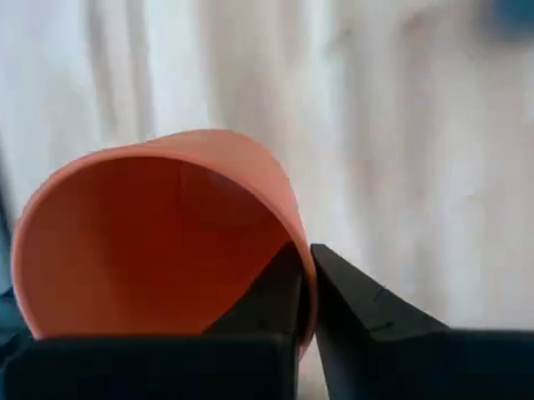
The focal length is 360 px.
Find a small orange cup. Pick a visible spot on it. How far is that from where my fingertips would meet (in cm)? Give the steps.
Where the fingertips would meet: at (305, 262), depth ~ 10.9 cm
Small orange cup: at (158, 222), depth ~ 15.0 cm
Ahead = object depth - fingertip depth = 15.0 - 10.9 = 4.1 cm
Right of the fingertips ~ -5.7 cm
Down from the fingertips ~ -1.0 cm
Straight-line distance = sqrt(ahead**2 + right**2 + down**2) = sqrt(4.1**2 + (-5.7)**2 + (-1.0)**2) = 7.1 cm
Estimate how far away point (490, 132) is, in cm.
24.3
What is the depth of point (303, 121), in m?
0.259
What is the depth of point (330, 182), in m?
0.265
